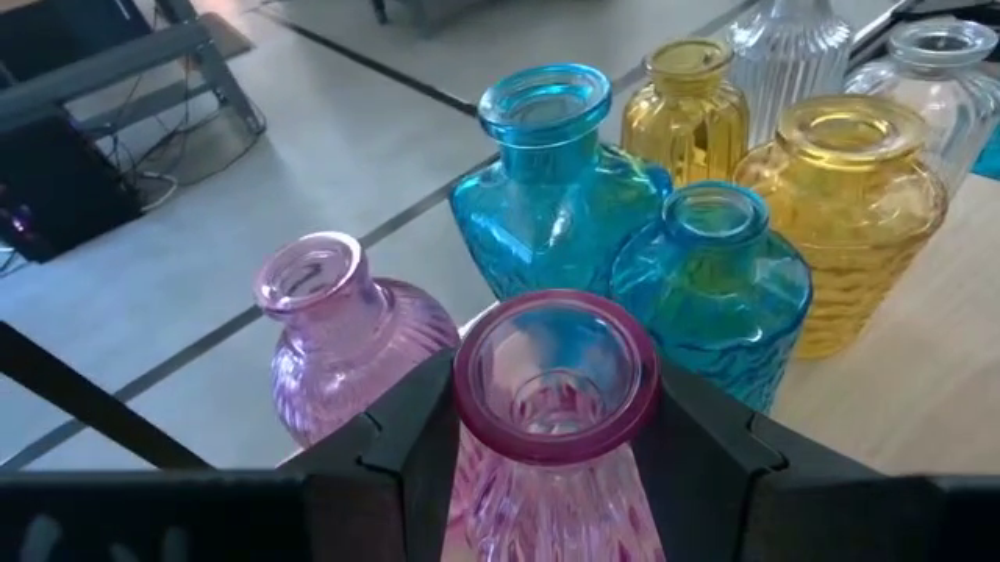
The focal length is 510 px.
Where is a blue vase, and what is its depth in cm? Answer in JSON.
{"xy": [710, 275], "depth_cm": 15.1}
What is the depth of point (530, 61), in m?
2.613
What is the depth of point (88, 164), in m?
2.064
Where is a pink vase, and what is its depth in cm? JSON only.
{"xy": [557, 366], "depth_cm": 10.3}
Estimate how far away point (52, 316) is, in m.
1.835
